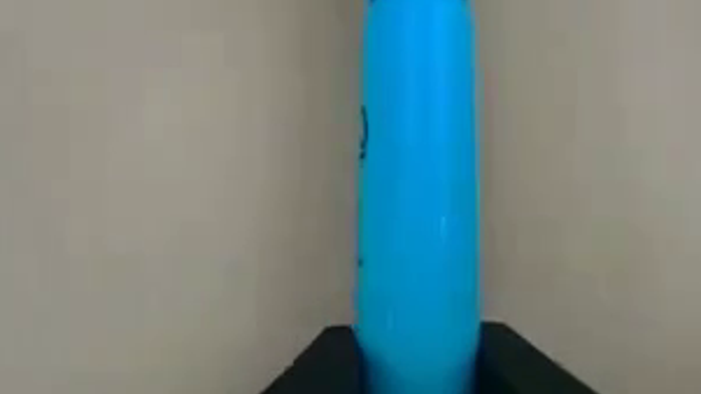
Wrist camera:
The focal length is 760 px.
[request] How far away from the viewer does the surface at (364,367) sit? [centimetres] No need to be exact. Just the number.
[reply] 9
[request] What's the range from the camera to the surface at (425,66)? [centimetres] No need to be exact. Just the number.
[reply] 10
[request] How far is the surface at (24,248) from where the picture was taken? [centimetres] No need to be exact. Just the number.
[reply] 11
